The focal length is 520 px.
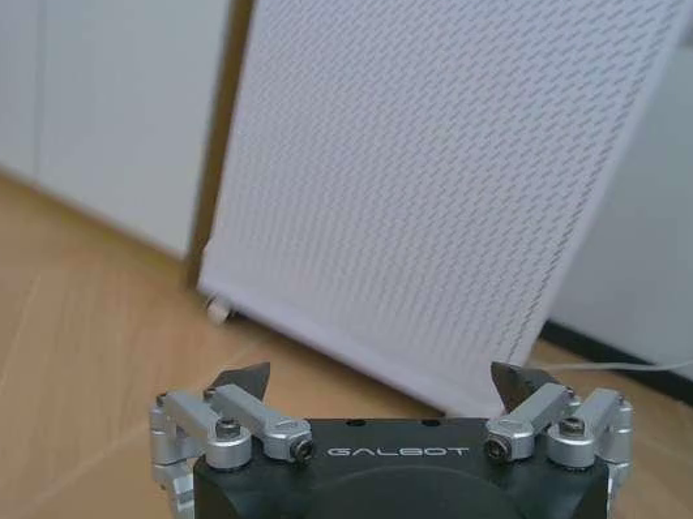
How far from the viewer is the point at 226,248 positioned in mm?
870

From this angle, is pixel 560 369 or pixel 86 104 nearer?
pixel 86 104

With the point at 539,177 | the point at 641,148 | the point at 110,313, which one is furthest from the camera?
the point at 641,148

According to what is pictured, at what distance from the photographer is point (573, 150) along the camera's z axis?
0.61m

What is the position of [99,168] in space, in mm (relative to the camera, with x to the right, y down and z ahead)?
(-468, -172, 978)

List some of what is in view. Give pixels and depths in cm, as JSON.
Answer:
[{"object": "white appliance", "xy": [458, 159], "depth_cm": 67.2}]

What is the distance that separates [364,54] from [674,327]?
2.960ft

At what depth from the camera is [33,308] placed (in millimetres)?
835

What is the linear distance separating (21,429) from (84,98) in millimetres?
602

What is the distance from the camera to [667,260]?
1.06 m

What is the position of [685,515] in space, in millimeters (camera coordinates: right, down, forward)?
(535, 404, 796)

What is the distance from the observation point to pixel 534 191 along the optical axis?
0.64 metres

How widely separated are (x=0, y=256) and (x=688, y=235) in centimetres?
133.6

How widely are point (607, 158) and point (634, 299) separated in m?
0.63

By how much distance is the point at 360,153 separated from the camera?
2.378ft

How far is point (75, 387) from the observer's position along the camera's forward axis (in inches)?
27.88

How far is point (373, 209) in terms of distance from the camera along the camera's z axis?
74.0 centimetres

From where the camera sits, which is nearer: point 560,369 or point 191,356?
point 191,356
